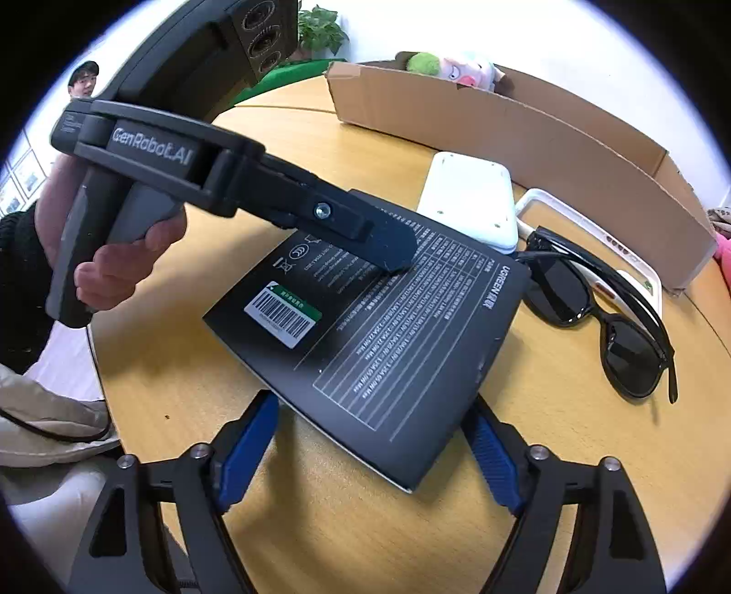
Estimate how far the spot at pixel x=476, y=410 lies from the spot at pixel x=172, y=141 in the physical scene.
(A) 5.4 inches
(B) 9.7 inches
(A) 5.4 inches

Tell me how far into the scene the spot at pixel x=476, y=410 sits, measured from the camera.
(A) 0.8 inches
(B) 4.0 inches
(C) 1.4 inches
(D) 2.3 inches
(B) 4.0 inches

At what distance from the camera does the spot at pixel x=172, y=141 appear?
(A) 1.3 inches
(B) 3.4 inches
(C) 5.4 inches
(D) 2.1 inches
(D) 2.1 inches

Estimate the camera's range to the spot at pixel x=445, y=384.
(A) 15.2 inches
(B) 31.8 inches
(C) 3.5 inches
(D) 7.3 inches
(C) 3.5 inches

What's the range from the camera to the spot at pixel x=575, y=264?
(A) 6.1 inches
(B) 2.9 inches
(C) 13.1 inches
(A) 6.1 inches

